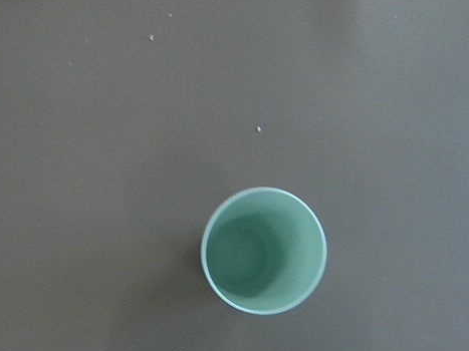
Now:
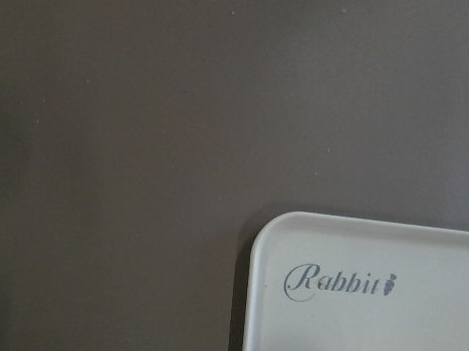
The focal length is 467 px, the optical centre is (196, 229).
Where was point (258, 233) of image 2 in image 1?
out of view
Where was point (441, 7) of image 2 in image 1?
out of view
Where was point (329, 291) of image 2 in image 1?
out of view
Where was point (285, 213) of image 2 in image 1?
out of view
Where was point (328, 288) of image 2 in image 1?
out of view
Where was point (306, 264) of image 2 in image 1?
out of view
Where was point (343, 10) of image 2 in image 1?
out of view
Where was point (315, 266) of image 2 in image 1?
out of view
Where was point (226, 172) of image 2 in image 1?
out of view
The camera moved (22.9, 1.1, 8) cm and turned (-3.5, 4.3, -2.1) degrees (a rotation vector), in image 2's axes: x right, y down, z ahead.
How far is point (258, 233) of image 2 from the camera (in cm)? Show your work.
Match in image 1: out of view, so can't triangulate
Depth by eye ~ 32.1 cm
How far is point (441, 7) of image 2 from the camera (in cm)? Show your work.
Match in image 1: out of view, so can't triangulate
Depth by eye ~ 36.9 cm
